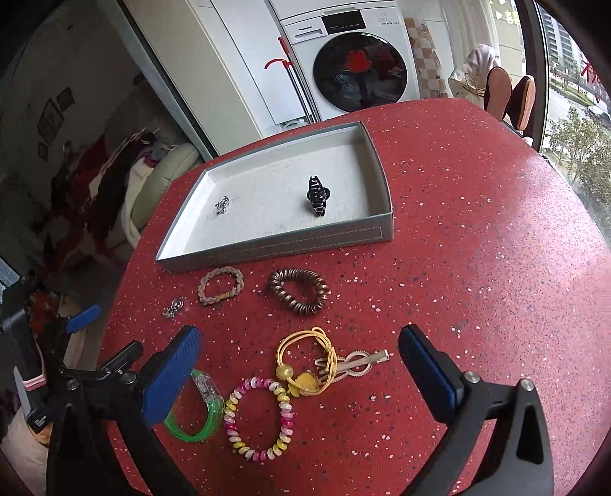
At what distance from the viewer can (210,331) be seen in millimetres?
222

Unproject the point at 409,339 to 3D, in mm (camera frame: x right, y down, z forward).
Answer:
(48, 35, 90)

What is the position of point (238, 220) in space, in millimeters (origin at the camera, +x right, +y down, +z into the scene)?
(-82, -54, 305)

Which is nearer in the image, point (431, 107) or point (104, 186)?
point (431, 107)

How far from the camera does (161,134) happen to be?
1133 mm

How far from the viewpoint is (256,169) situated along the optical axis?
1.242 ft

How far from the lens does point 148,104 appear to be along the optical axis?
1.043 meters

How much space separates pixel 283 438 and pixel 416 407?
0.097m

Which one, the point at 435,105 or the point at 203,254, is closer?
the point at 203,254

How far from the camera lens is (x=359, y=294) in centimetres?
19.1

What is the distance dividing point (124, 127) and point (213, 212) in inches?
62.70

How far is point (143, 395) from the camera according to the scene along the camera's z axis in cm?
5.4

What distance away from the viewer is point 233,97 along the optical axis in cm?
82.3

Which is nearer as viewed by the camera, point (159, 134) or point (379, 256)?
point (379, 256)

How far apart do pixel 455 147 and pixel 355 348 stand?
12.04 inches

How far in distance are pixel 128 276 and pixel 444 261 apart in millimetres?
489

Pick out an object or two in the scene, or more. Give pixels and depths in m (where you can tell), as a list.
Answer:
- brown spiral hair tie [302, 301]
- metal clip [363, 363]: 0.153 m
- green bangle [212, 408]
- tray [286, 244]: 0.224 m
- yellow hair tie [302, 382]
- braided tan bracelet [206, 290]

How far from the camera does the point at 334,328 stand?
18.2 cm
